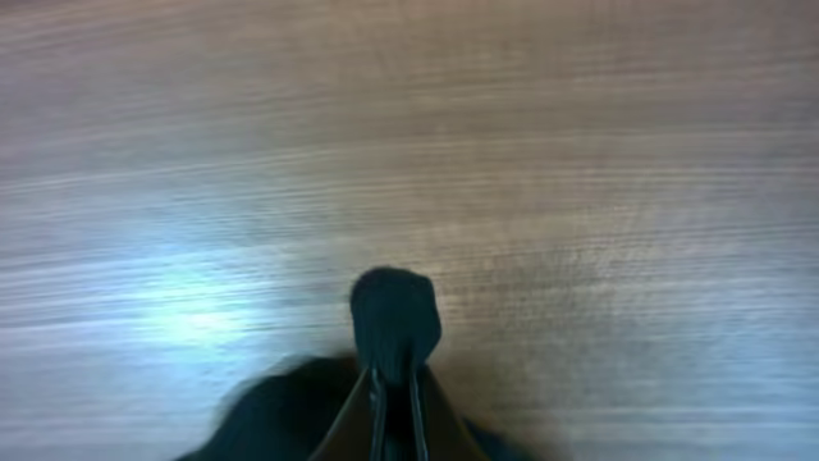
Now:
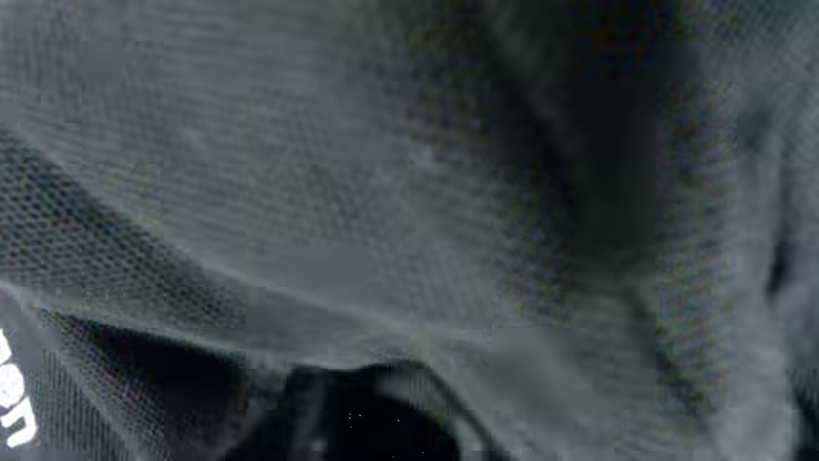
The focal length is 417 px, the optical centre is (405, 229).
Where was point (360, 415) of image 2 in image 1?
on the gripper
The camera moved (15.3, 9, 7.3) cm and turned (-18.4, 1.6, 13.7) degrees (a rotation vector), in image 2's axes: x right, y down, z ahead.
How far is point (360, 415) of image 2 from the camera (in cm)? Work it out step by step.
Same point in image 1: it moves with the camera, so can't triangulate
Depth ~ 6.7 cm
